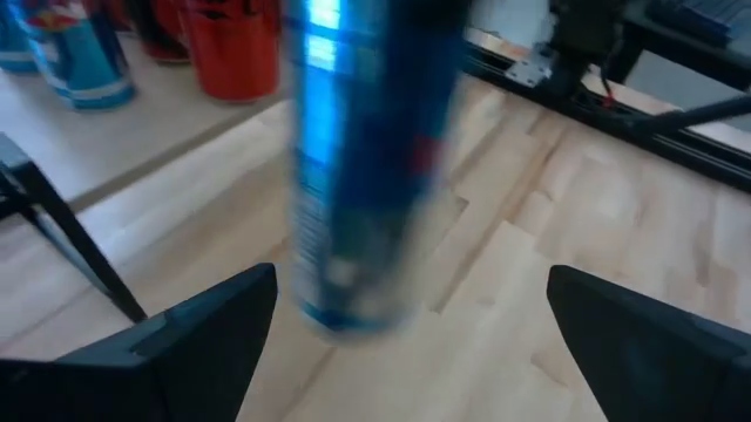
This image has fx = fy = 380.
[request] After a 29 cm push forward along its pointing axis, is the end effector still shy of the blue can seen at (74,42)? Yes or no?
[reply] No
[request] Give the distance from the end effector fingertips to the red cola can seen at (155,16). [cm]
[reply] 32.4 cm
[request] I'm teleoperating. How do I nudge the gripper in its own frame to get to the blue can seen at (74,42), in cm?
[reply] 20.8 cm to the left, 7.7 cm up, 17.0 cm forward
